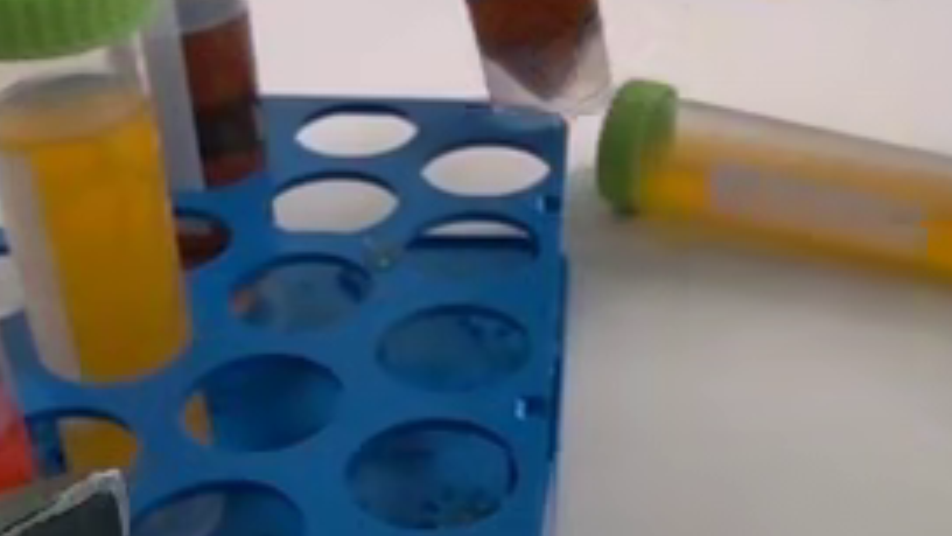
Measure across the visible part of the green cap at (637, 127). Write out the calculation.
Real span ≈ 3.1 cm
Endpoints: (604, 195), (659, 86)
Apparent span = √((659 − 604)² + (195 − 86)²) = 122 px
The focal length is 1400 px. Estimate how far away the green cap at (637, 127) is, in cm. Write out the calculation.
Depth = focal length × real span ÷ apparent span = 1400 × 3.1 ÷ 122 = 35.6 cm
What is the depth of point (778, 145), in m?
0.344
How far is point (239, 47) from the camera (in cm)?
29.2
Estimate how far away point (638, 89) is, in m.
0.356
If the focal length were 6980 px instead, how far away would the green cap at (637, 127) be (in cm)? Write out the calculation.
Depth = focal length × real span ÷ apparent span = 6980 × 3.1 ÷ 122 = 177.4 cm
